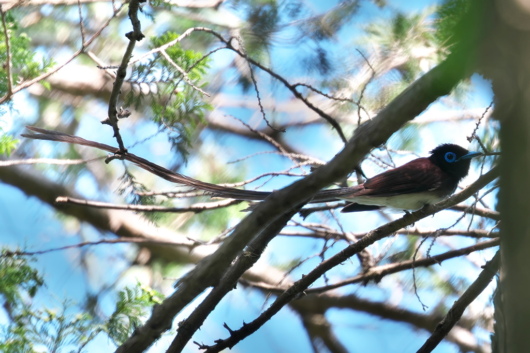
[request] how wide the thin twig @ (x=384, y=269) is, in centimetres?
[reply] The thin twig @ (x=384, y=269) is approximately 1.1 cm in width.
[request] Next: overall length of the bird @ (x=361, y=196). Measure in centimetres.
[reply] The actual length of the bird @ (x=361, y=196) is close to 44.0 cm.
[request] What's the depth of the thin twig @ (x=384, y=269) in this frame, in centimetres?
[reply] The scene depth at the thin twig @ (x=384, y=269) is 51.7 cm.
